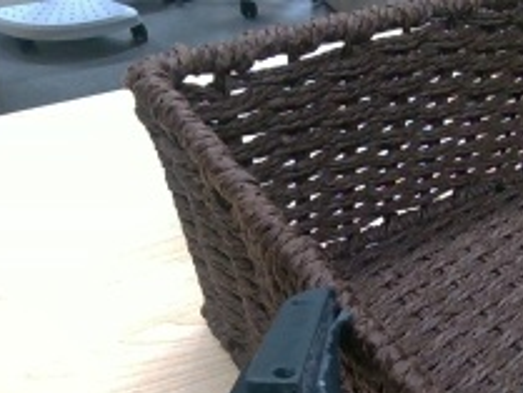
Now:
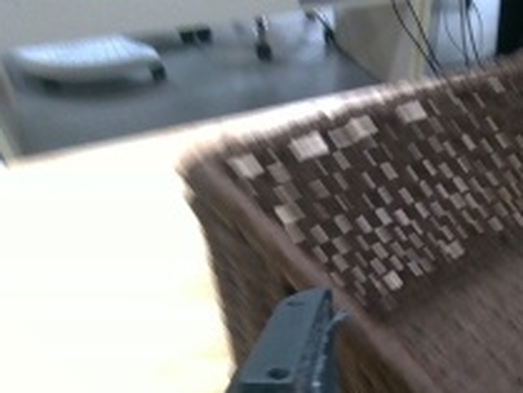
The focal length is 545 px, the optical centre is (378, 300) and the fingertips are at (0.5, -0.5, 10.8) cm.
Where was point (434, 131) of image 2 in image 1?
[420, 64]
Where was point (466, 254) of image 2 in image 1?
[454, 195]
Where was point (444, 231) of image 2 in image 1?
[430, 176]
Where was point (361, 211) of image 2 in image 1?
[340, 148]
